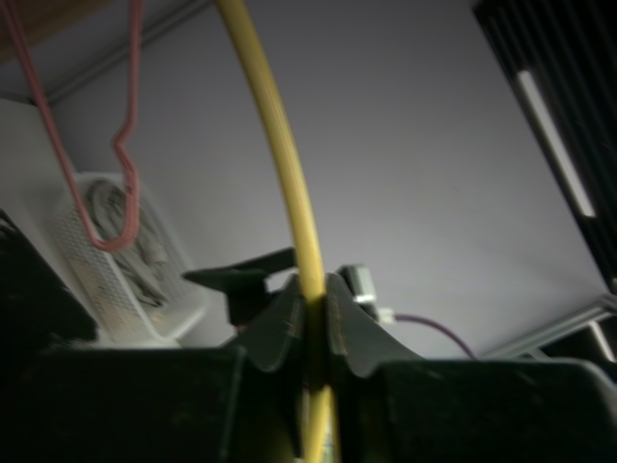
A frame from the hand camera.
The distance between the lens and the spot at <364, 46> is 81.2 centimetres.
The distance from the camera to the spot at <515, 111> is 80.8 centimetres.
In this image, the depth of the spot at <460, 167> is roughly 83.2 centimetres.
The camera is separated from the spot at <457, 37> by 79.6 centimetres.
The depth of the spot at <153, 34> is 82.8 centimetres.
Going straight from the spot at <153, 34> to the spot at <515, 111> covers 81.2 centimetres.
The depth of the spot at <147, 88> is 85.9 centimetres.
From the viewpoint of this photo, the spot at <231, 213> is 88.7 centimetres away.
